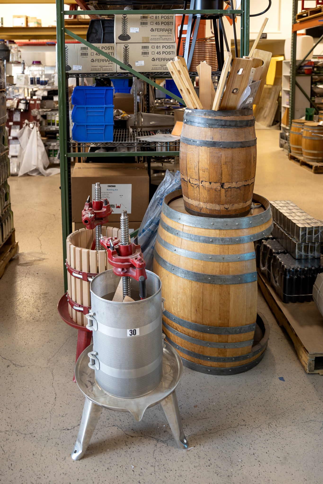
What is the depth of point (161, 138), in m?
3.28
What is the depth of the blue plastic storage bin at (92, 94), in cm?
309.6
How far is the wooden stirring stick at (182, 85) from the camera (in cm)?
221.1
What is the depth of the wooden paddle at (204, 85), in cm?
226.8
